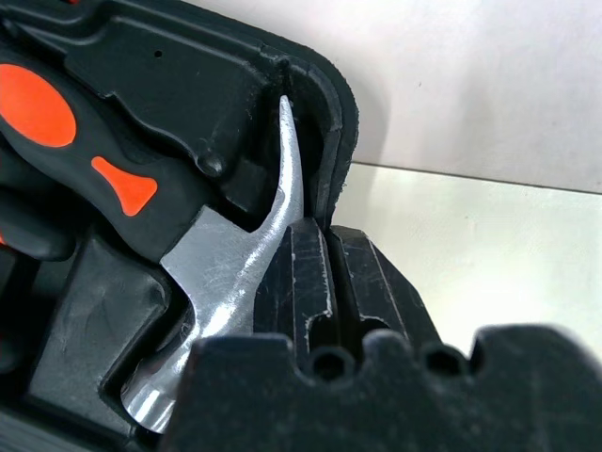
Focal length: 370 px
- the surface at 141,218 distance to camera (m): 0.107
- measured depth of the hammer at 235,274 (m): 0.102
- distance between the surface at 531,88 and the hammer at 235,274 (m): 0.113
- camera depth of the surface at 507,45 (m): 0.121
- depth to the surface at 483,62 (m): 0.122
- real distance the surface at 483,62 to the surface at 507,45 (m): 0.009
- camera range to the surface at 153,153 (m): 0.112
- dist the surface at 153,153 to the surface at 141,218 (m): 0.020
